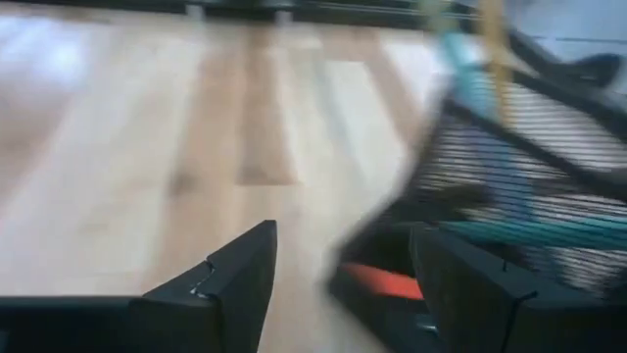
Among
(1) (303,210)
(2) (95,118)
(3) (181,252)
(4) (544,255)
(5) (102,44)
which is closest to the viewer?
(4) (544,255)

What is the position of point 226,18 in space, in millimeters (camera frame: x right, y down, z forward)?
(-110, -200, 395)

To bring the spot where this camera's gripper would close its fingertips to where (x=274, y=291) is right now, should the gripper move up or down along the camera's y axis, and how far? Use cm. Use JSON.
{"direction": "down", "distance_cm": 4.1}

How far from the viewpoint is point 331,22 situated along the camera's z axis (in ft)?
1.397

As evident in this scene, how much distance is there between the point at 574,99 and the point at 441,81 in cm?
14.9

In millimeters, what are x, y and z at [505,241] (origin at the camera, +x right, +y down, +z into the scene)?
(85, 28, 141)

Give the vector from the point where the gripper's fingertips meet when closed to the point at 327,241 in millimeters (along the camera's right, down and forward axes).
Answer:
(-3, 20, 81)

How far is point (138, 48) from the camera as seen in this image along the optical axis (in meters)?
0.325

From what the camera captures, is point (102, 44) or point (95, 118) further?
point (102, 44)

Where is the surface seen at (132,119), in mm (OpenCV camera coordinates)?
(-142, -46, 247)

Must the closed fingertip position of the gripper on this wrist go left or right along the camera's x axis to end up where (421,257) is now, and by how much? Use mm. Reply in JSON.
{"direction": "right", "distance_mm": 22}

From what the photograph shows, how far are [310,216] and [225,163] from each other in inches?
2.89

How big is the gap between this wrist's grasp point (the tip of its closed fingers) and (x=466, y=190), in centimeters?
7.3

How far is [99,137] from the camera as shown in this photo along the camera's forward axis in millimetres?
228

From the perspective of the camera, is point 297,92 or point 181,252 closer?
point 181,252

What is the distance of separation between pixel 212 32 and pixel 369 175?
0.269 m

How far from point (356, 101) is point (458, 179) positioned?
0.565 feet

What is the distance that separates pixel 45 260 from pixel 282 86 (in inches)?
8.69

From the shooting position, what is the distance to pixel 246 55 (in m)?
0.339

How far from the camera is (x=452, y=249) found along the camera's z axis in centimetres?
8.2

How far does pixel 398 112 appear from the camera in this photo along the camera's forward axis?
0.297m

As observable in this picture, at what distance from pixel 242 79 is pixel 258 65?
0.111ft

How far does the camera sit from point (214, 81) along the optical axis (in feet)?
0.974

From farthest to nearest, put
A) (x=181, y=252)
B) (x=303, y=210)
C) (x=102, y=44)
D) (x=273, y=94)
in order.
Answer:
(x=102, y=44), (x=273, y=94), (x=303, y=210), (x=181, y=252)

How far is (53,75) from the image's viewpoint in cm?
27.6

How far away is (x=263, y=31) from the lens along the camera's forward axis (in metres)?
0.386
